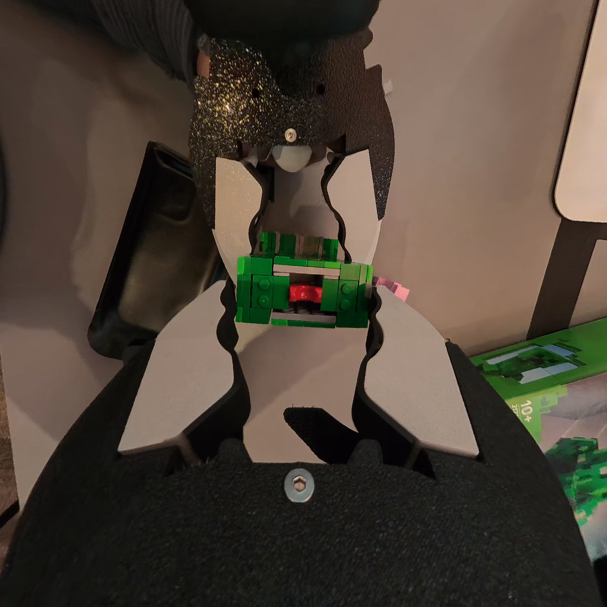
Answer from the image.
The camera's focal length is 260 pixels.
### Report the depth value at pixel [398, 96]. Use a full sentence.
The range from the camera to pixel [398, 96] is 0.245 m.

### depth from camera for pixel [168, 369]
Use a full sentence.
Pixel [168, 369] has a depth from the camera of 0.077 m.

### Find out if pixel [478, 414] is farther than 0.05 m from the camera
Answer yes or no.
yes

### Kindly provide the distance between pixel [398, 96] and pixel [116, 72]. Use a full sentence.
A straight line from pixel [398, 96] to pixel [116, 72] would be 0.248 m long.

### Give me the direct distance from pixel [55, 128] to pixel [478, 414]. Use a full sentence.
A straight line from pixel [55, 128] to pixel [478, 414] would be 0.355 m long.

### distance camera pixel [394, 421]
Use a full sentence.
The camera sees pixel [394, 421] at a depth of 0.064 m.

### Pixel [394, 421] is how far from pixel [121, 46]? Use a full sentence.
As the crow flies, pixel [121, 46] to pixel [394, 421] is 0.339 m.

